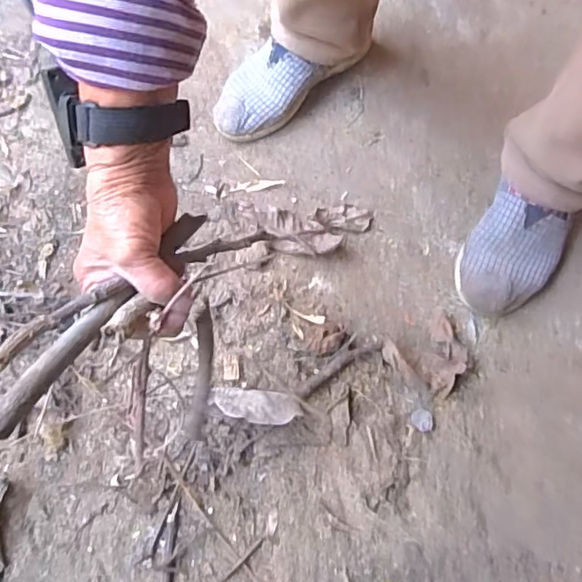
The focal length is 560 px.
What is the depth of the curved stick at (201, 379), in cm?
43.3
